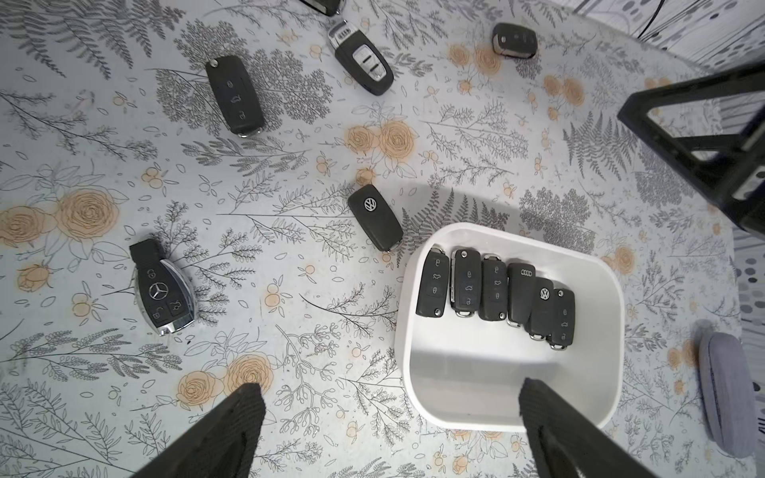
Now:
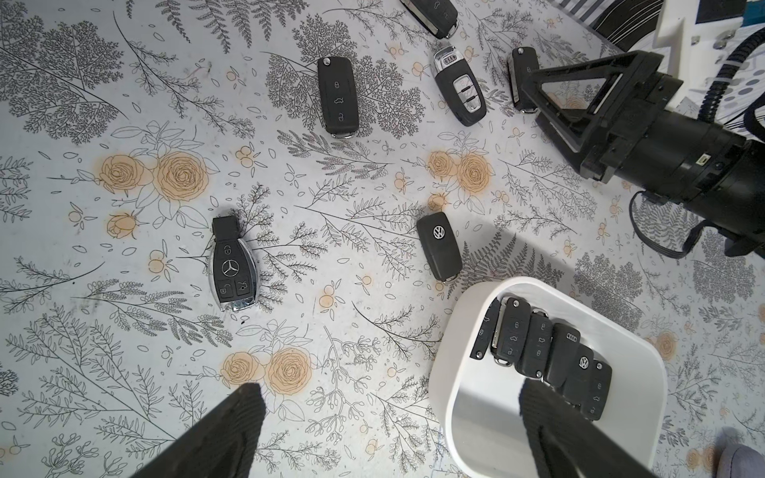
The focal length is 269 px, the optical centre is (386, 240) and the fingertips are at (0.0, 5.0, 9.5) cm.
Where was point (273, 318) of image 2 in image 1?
[219, 330]
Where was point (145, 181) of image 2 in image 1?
[49, 227]
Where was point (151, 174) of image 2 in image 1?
[54, 219]
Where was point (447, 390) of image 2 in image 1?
[402, 351]
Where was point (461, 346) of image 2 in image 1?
[407, 306]
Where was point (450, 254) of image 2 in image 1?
[386, 223]
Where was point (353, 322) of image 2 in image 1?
[305, 314]
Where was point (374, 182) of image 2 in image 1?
[295, 172]
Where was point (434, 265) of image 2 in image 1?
[373, 237]
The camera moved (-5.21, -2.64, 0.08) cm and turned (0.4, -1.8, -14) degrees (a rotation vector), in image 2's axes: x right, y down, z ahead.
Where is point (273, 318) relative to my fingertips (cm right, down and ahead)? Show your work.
In image 1: (219, 330)
Lens distortion: small
Without the rotation = (219, 330) rotated by (-0.4, 1.8, 14) degrees = (214, 289)
Shift in x = 214 - 273 = -59 px
Pixels from centre = 214 - 386 = -172 px
Depth = (focal length * move right - pixels from centre * move ahead) / shift = (269 * (-5.21) - (-172) * 0.08) / (-59) = (-1401.49 - (-13.76)) / (-59) = -1387.73 / (-59) = 23.5 cm
Right of the camera ~ -10.0 cm
Down from the camera ~ 6.4 cm
Offset = (right, down, depth) - fingertips = (-10.0, 6.4, 23.5) - (0.0, 5.0, 9.5) = (-10.0, 1.4, 14.0) cm
If I closed now, would that point be between the fingertips? no
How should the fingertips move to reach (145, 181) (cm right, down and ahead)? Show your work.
In image 1: (49, 227)
Lens distortion: small
Without the rotation = (49, 227) rotated by (-0.4, 1.8, 14) degrees = (82, 152)
Shift in x = 82 - 145 = -63 px
Pixels from centre = 82 - 386 = -304 px
Depth = (focal length * move right - pixels from centre * move ahead) / shift = (269 * (-5.21) - (-304) * 0.08) / (-63) = (-1401.49 - (-24.32)) / (-63) = -1377.17 / (-63) = 21.9 cm
Right of the camera ~ -19.7 cm
Down from the camera ~ -4.5 cm
Offset = (right, down, depth) - fingertips = (-19.7, -4.5, 21.9) - (0.0, 5.0, 9.5) = (-19.7, -9.5, 12.4) cm
If I closed now, would that point be between the fingertips? no
